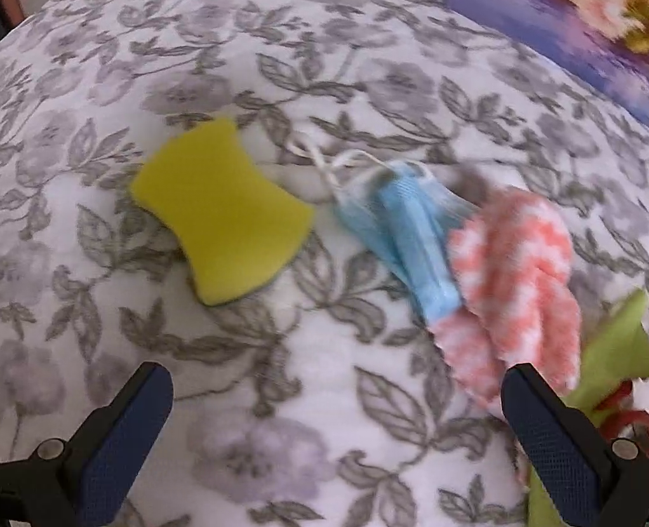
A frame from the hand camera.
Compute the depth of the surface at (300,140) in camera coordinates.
~26.0 centimeters.
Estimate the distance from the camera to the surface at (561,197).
~25.3 centimeters.
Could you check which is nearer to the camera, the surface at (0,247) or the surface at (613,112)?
The surface at (0,247).
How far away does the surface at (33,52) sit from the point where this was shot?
~31.0 centimeters.
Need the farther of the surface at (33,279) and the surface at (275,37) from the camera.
The surface at (275,37).
